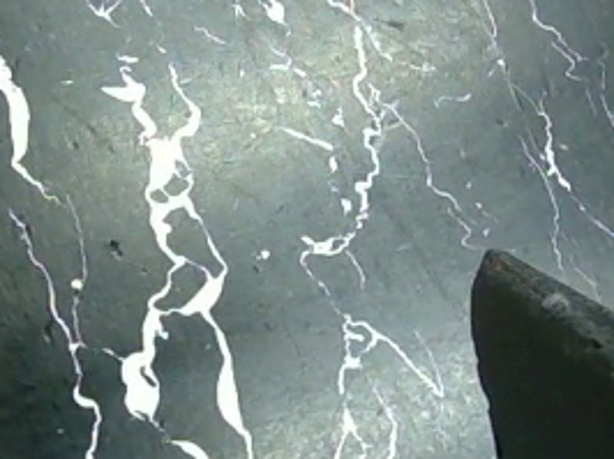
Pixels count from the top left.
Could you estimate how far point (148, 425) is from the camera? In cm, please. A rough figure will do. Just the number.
29
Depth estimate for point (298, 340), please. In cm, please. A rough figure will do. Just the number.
30
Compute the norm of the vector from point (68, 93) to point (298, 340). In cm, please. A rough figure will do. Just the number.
11
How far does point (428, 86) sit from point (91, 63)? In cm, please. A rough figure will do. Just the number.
11
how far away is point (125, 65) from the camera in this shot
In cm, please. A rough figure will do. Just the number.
29
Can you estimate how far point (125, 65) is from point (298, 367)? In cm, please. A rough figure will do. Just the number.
11
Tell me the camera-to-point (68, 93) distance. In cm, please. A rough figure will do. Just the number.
29
